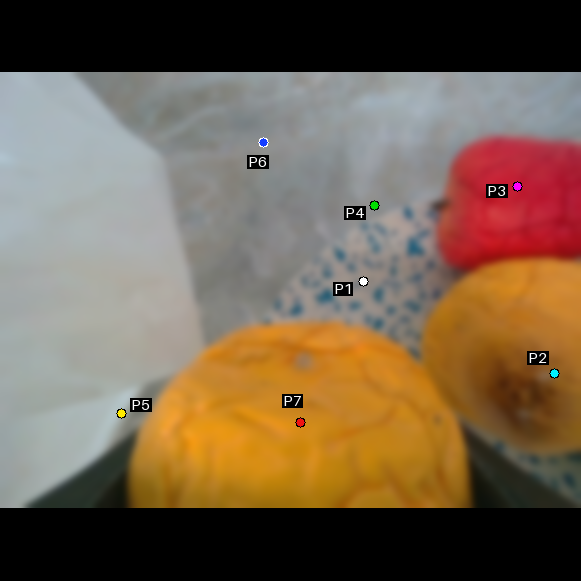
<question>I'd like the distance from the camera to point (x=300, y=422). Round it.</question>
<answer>6 centimeters</answer>
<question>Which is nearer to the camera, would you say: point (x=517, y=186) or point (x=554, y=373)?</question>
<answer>point (x=554, y=373)</answer>
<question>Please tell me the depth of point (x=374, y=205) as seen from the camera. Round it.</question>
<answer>21 centimeters</answer>
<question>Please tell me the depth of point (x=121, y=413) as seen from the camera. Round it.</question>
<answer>18 centimeters</answer>
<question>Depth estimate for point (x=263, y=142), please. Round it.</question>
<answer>25 centimeters</answer>
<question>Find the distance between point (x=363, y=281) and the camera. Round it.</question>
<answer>18 centimeters</answer>
